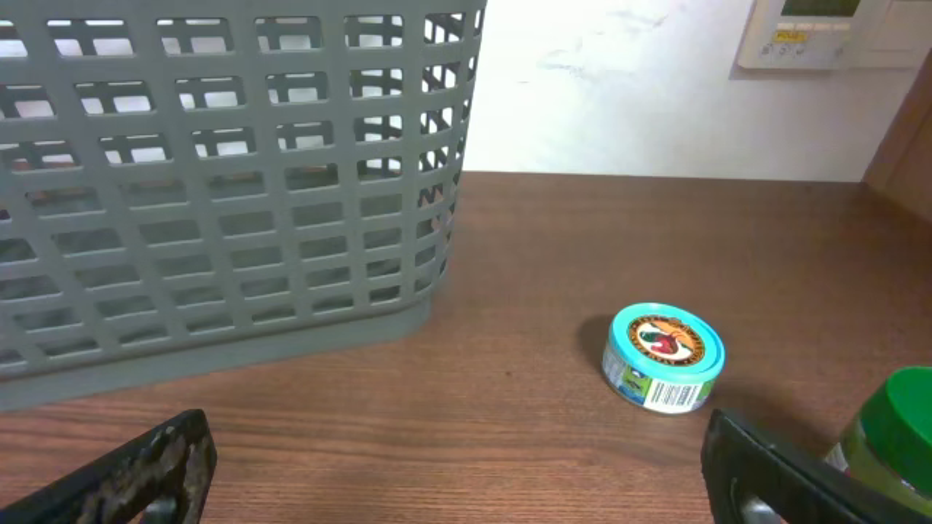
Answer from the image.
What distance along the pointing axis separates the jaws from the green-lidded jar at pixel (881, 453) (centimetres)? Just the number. 8.6
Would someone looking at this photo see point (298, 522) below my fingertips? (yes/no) yes
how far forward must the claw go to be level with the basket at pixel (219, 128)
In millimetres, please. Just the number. 144
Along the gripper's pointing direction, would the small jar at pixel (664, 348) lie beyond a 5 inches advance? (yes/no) yes
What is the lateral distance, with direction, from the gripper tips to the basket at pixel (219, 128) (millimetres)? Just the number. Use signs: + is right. -110
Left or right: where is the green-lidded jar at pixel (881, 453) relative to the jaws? right
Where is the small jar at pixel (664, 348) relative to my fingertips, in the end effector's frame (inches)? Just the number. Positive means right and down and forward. (+5.2, +4.3, +7.3)
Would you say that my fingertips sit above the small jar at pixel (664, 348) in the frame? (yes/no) no
